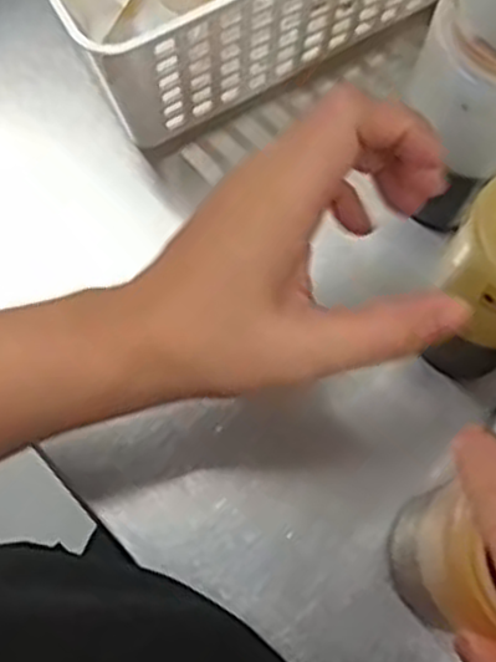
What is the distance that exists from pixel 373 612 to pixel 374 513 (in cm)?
4.0

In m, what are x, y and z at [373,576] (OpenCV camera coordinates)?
(0.053, 0.102, 0.408)

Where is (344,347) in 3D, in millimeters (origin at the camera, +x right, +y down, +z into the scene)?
(30, 5, 293)

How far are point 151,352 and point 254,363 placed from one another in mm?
33

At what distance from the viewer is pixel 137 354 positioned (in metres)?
0.297

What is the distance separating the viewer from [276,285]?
28.9 centimetres

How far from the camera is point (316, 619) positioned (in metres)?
0.402

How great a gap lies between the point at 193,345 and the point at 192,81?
6.15 inches

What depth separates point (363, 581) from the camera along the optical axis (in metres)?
0.407

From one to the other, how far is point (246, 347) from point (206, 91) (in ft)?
0.578

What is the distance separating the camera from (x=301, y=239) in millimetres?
286

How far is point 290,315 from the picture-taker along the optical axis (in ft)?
0.956

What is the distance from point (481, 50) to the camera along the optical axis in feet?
0.985

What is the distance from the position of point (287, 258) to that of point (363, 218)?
0.227 feet

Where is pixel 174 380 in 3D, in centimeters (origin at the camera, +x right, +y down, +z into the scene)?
(-2.4, 1.5, 29.9)

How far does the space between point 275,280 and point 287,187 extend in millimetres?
29

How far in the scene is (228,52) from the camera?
15.47 inches

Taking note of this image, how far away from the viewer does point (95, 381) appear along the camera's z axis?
0.301m
